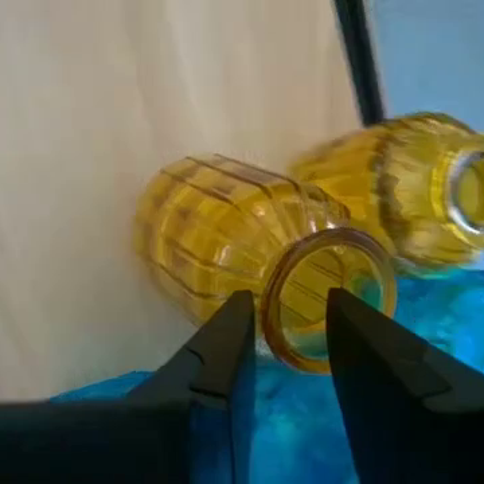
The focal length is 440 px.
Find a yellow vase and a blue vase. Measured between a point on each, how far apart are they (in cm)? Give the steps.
Yellow vase: pixel (426, 179), depth ≈ 13.9 cm
Blue vase: pixel (468, 309), depth ≈ 15.3 cm
Difference across the image ≈ 4.8 cm
Depth difference = 15.3 − 13.9 = 1.4 cm
Straight-line distance = √(difference across the image² + depth difference²) = √(4.8² + 1.4²) = 5.0 cm
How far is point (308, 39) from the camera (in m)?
0.22
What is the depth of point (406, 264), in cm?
15.1
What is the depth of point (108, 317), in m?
0.19
